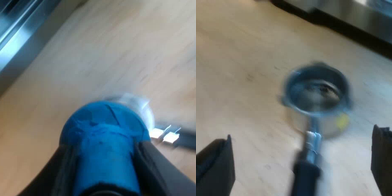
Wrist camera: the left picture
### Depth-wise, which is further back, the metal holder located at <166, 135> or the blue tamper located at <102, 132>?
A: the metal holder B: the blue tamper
A: the metal holder

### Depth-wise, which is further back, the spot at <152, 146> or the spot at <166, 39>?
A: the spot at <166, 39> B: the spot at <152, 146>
A: the spot at <166, 39>

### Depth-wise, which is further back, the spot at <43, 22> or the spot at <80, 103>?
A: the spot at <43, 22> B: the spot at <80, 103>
B: the spot at <80, 103>

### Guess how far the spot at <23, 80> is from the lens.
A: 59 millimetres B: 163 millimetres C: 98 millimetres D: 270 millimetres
D: 270 millimetres

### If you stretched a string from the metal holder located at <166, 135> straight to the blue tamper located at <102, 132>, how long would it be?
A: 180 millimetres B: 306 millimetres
A: 180 millimetres

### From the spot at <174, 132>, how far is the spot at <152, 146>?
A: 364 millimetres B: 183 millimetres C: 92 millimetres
B: 183 millimetres

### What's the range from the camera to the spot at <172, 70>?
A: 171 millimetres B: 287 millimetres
B: 287 millimetres

